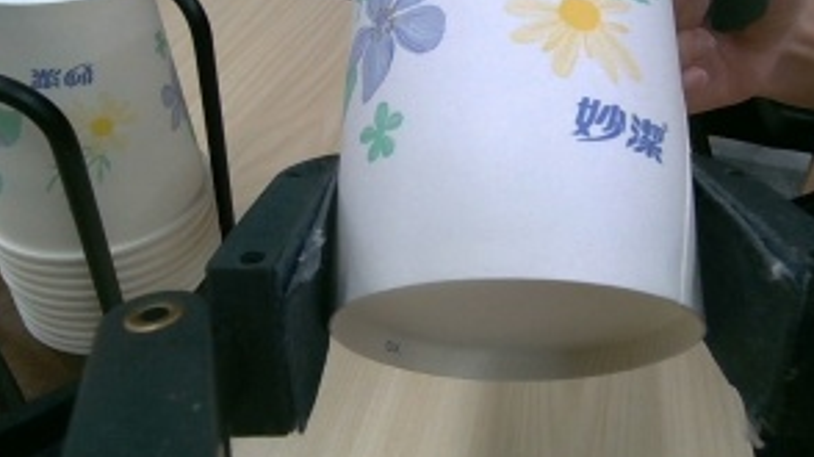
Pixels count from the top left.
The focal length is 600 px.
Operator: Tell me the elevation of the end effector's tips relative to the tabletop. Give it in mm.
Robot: 142
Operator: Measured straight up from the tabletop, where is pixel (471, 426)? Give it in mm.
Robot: 0
